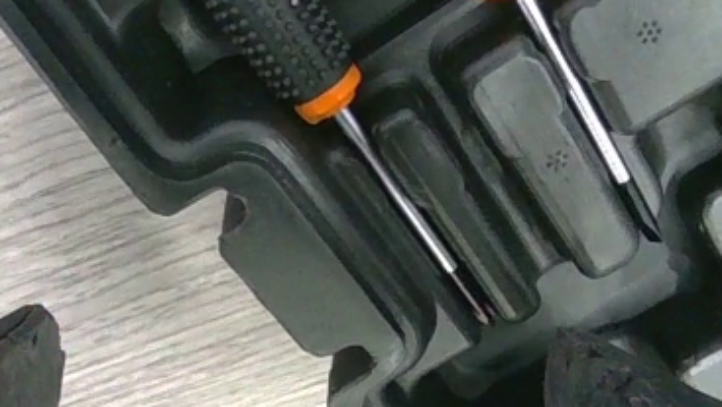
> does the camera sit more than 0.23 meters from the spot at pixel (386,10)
no
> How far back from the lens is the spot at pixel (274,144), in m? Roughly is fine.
0.12 meters
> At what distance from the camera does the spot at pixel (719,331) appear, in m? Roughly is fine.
0.15 meters
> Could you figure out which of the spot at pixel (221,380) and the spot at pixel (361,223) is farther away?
the spot at pixel (221,380)
